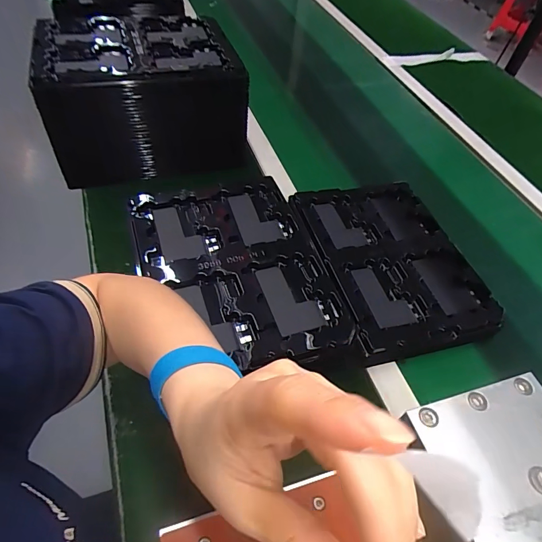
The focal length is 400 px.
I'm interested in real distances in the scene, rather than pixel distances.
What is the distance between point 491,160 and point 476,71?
361 mm

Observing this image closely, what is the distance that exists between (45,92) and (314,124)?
1.710ft

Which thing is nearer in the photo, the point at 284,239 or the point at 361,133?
the point at 284,239

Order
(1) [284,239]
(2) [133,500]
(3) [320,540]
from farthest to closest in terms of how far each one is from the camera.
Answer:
(1) [284,239]
(2) [133,500]
(3) [320,540]

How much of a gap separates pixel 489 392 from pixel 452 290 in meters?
0.366

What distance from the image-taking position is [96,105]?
554mm

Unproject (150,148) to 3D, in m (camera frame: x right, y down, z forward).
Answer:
(-0.190, -0.192, 0.628)

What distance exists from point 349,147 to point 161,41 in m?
0.412

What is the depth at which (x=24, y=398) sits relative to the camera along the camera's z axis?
263mm

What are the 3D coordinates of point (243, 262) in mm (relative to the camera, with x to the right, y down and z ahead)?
(-33, -10, 478)

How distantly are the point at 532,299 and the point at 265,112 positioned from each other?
0.621 meters

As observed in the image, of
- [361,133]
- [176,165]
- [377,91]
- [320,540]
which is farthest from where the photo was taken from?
[377,91]

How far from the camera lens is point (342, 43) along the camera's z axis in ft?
3.727

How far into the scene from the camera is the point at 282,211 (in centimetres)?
54.9

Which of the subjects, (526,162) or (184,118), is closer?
(184,118)

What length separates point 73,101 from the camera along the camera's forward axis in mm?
544

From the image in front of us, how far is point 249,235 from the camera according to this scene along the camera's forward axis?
1.678ft

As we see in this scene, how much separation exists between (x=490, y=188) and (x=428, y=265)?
35.5 cm

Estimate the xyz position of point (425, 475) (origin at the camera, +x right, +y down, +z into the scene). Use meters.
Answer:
(0.039, 0.051, 0.097)

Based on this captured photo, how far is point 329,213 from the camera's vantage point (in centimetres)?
61.6

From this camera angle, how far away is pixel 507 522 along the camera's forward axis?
0.552 feet

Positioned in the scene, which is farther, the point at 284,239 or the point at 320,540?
the point at 284,239

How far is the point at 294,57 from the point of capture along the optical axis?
116.8cm
